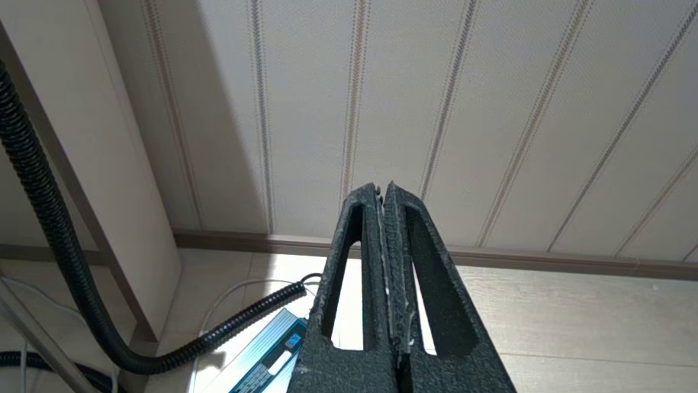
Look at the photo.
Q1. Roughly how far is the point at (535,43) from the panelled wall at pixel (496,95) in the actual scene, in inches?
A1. 3.4 inches

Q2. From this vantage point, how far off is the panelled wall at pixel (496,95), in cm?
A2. That's 71.9 centimeters.

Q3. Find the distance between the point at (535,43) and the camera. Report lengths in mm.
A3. It's roughly 662 millimeters from the lens.

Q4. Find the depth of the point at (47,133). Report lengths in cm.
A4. That's 50.2 centimeters.

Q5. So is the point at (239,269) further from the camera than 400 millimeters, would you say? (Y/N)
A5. Y.

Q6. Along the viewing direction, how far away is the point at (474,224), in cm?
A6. The camera is 90.9 centimeters from the point at (474,224).

